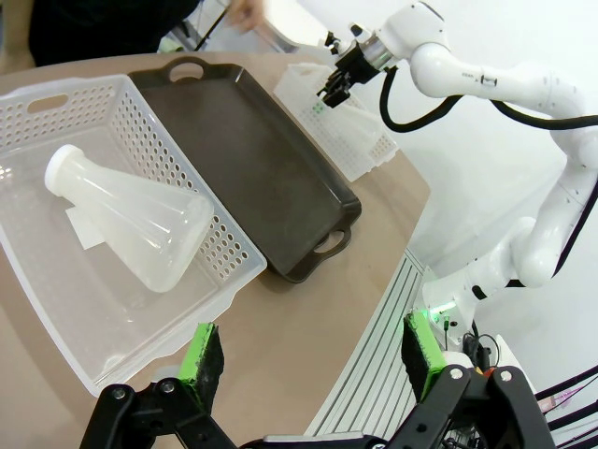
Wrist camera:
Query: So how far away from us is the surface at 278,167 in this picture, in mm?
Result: 564
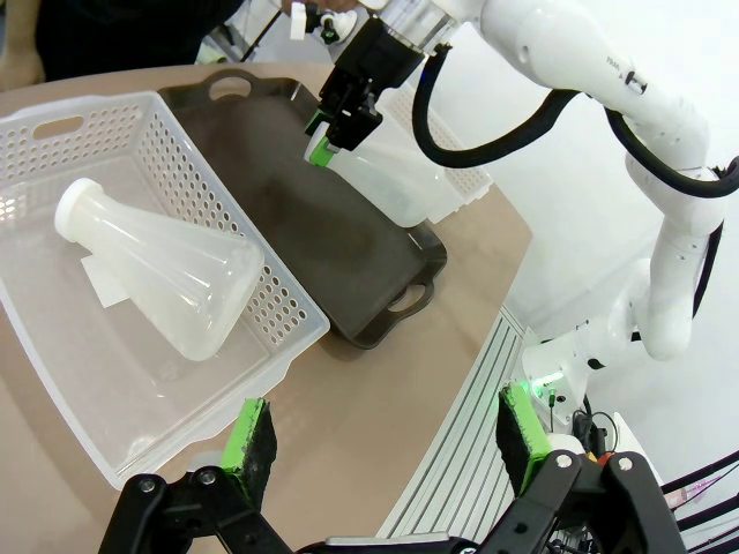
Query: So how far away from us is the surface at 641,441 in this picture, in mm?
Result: 1632
